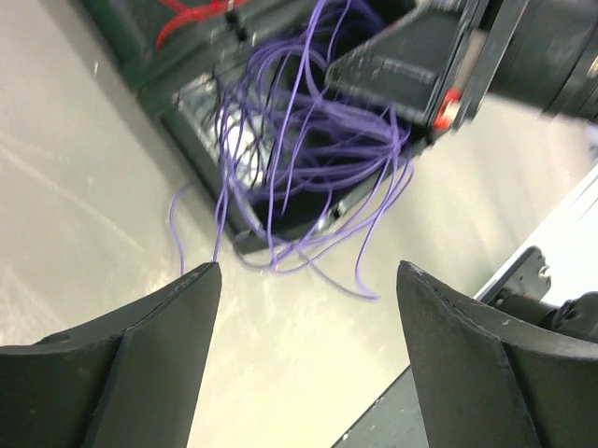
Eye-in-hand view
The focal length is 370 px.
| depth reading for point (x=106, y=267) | 24 cm |
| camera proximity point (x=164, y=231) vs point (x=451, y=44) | point (x=451, y=44) |
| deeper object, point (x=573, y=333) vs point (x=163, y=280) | point (x=573, y=333) |
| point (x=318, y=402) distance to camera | 34 cm |
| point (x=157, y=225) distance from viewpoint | 25 cm |
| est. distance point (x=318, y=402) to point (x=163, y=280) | 19 cm |
